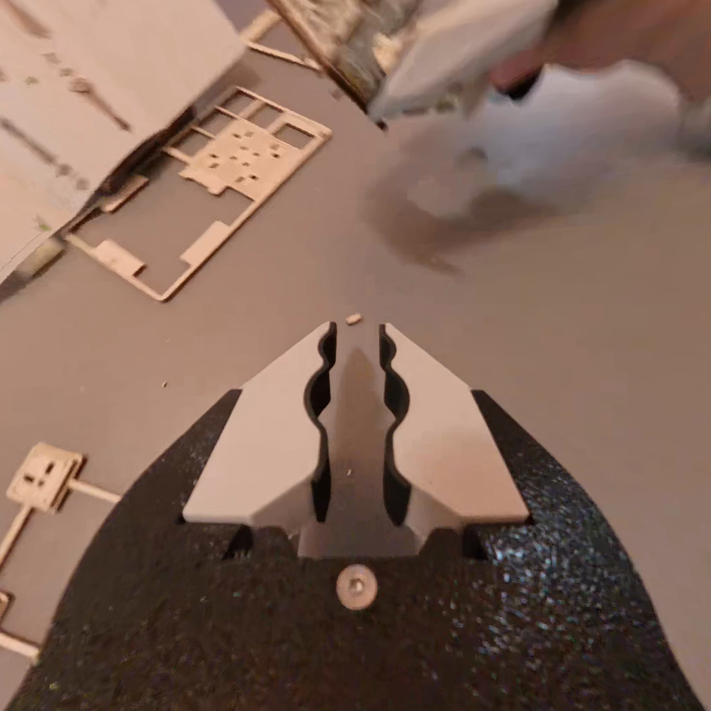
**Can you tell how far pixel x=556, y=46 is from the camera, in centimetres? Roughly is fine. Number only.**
16

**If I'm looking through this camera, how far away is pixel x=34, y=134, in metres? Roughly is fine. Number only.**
0.19

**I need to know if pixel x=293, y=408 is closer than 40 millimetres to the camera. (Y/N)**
N

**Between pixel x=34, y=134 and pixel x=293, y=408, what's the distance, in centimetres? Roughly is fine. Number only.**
24

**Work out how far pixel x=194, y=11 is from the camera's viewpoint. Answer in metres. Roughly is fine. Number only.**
0.22

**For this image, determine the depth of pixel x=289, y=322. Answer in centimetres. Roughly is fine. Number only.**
19

